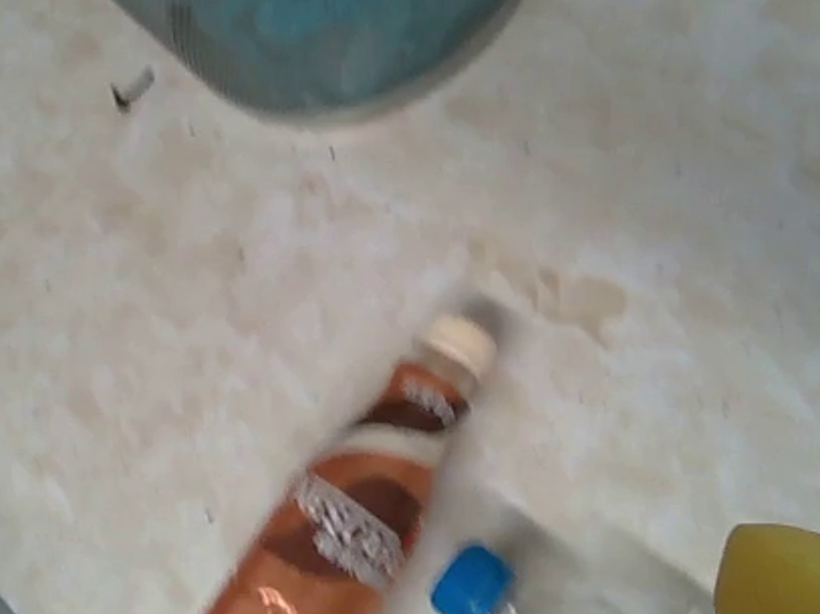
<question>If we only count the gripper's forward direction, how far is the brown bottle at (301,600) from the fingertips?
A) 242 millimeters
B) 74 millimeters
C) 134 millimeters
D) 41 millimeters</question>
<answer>C</answer>
